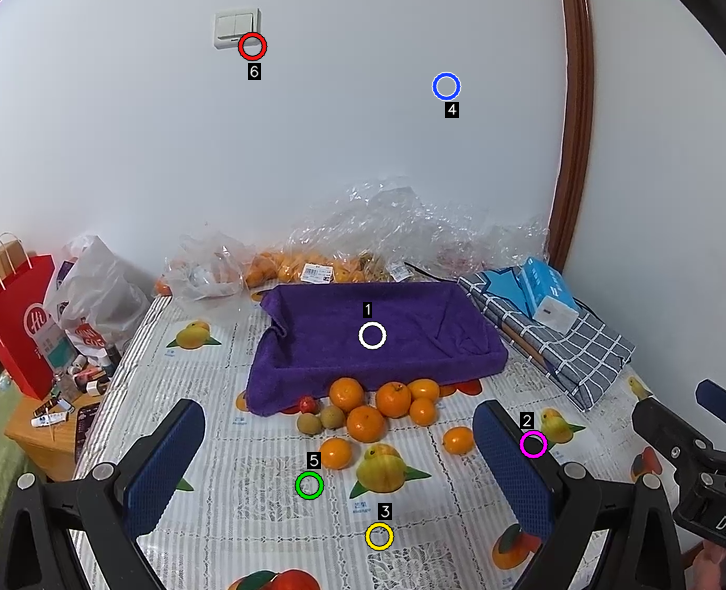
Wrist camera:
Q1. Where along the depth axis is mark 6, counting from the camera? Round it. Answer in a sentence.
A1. The depth is 0.46 meters.

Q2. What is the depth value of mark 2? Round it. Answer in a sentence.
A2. The depth is 0.08 meters.

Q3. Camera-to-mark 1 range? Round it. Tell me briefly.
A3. Somewhere near 0.49 meters.

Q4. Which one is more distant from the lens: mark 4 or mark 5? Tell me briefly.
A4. Farther: mark 4

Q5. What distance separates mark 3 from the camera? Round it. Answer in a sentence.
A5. Mark 3 sits about 0.24 meters away.

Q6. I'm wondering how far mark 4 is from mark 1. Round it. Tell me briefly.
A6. Roughly 0.54 meters in a straight line.

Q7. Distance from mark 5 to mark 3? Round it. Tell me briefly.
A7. Around 0.09 meters, point to point.

